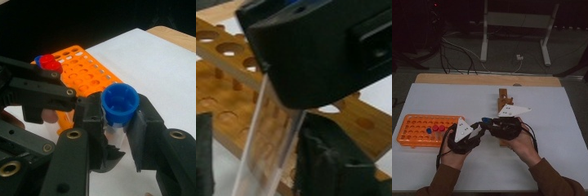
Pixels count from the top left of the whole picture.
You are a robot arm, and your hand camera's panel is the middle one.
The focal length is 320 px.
I'm trying to tell which is farther from the camera, pixel (206, 131) or pixel (375, 124).
A: pixel (375, 124)
B: pixel (206, 131)

A

Measure how far pixel (242, 144) and pixel (375, 124) are from each other.
A: 56 mm
B: 114 mm

B

How much distance separates the camera from pixel (245, 123)?
A: 283 mm
B: 178 mm

A

Determine the distance from pixel (206, 131) to pixel (198, 188).
A: 70 mm
B: 25 mm
C: 116 mm
D: 42 mm

B

How far is pixel (198, 188) from where the picture was taken?
A: 45 mm
B: 73 mm

B

I'm wondering how far pixel (240, 46) is from pixel (366, 97).
A: 312 mm
B: 570 mm
C: 1044 mm
D: 170 mm

D

